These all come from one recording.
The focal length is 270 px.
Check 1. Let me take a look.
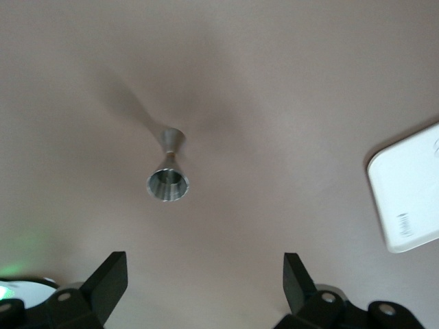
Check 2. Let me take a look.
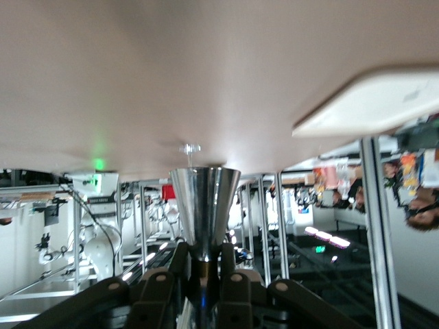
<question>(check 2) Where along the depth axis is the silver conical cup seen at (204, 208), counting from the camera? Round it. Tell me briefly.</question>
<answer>Estimated at 0.14 metres.</answer>
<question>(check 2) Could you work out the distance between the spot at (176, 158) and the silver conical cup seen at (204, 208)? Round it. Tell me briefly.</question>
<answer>Roughly 0.82 metres in a straight line.</answer>
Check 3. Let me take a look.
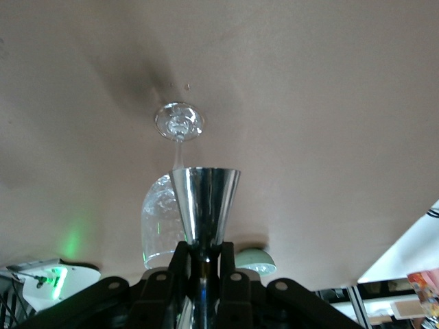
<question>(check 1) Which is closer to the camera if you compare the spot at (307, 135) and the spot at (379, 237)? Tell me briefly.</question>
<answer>Going with the spot at (307, 135).</answer>
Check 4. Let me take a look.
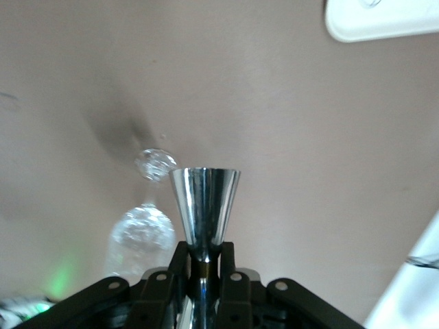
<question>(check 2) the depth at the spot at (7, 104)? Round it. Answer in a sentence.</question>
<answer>It's about 0.35 metres away.</answer>
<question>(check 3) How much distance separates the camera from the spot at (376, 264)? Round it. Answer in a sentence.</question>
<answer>I'd estimate 1.03 metres.</answer>
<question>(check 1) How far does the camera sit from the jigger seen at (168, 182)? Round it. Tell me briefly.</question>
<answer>Roughly 0.34 metres.</answer>
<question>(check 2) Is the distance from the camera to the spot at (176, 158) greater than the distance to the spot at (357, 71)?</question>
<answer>Yes</answer>
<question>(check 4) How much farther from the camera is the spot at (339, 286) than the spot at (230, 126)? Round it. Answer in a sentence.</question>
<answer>The spot at (339, 286) is 0.39 metres farther back.</answer>
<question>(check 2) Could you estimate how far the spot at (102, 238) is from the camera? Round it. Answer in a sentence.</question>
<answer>It's roughly 1.20 metres from the lens.</answer>
